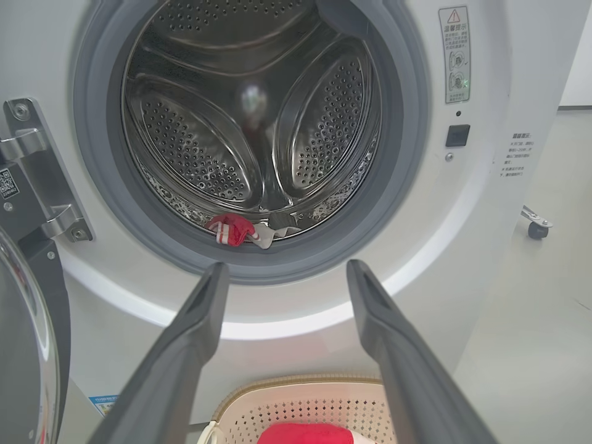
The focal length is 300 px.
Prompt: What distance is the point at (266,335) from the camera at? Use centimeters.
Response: 37.9

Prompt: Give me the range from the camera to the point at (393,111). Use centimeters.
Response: 28.7

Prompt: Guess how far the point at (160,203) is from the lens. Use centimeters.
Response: 33.3

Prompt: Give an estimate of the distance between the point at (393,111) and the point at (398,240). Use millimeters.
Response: 144

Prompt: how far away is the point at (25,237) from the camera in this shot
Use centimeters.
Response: 22.4

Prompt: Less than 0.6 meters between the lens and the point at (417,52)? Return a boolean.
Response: True

